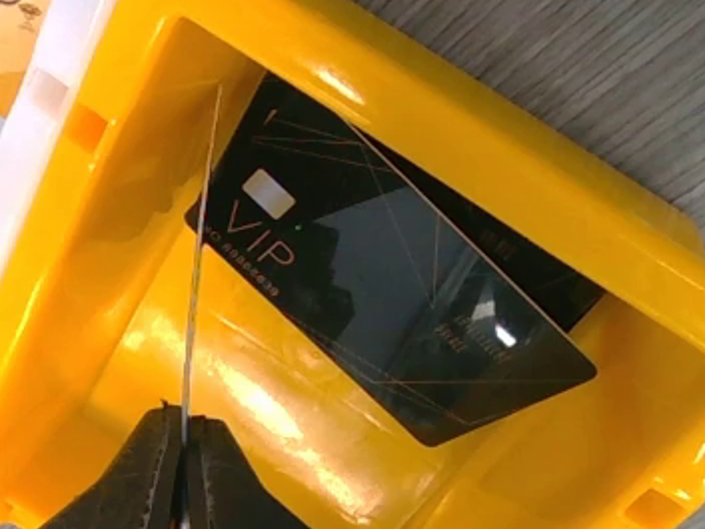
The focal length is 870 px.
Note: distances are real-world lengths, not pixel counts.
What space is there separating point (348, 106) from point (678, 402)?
0.233 ft

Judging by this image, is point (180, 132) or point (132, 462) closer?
point (132, 462)

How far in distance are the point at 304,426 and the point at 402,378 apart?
50mm

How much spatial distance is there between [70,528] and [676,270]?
9.0 cm

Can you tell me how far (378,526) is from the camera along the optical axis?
0.816 ft

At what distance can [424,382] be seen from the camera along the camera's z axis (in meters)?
0.202

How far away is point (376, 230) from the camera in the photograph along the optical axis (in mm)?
192

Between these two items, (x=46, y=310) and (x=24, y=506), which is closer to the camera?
(x=46, y=310)

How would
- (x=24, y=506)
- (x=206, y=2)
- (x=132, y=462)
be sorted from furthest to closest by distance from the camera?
(x=24, y=506), (x=206, y=2), (x=132, y=462)

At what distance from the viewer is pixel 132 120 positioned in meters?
0.144

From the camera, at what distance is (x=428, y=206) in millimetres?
186

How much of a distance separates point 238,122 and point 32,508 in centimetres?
12.1

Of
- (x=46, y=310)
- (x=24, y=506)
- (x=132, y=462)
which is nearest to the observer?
(x=132, y=462)

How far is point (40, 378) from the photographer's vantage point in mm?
193

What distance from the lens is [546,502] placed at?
0.563 feet

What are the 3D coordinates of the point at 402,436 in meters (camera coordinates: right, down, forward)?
(0.013, 0.047, 0.237)

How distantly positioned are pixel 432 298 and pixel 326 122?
44 mm

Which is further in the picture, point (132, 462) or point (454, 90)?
point (454, 90)

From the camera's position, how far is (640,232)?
0.131 m

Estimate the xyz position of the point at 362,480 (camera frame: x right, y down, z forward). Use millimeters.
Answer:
(2, 61, 245)

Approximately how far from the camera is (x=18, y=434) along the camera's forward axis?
20.7cm

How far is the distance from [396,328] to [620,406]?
5.2cm

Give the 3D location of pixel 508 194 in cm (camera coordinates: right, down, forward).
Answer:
(2.2, -1.0, 13.2)
